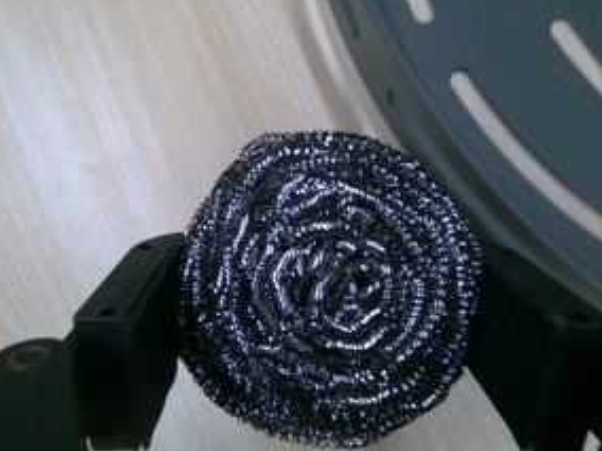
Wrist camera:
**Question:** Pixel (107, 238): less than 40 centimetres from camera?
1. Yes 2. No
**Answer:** 1

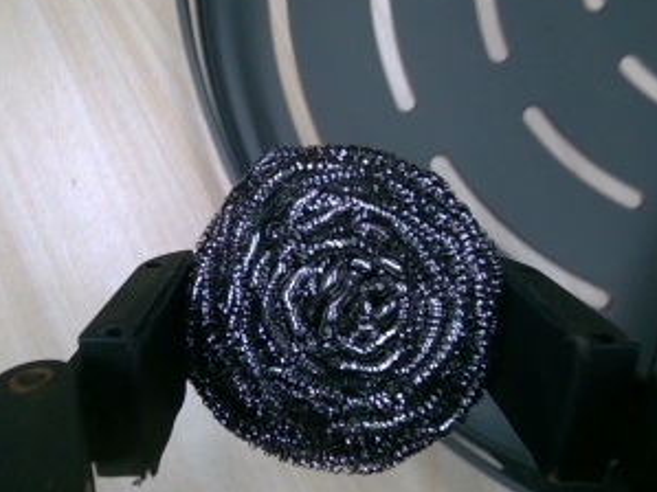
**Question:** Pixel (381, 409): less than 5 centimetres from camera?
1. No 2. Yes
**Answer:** 1

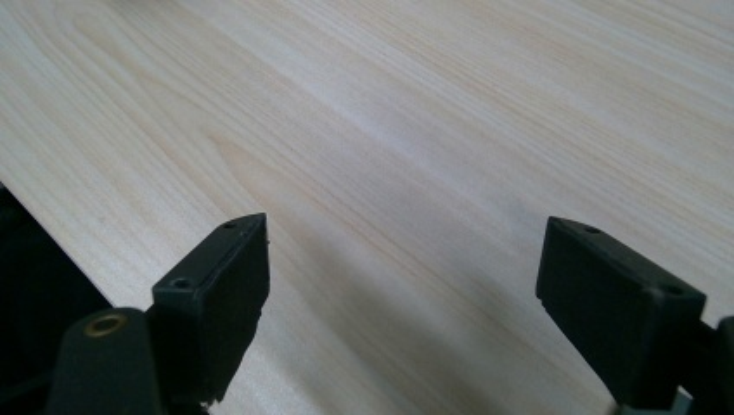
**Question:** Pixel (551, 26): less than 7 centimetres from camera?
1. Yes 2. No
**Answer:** 2

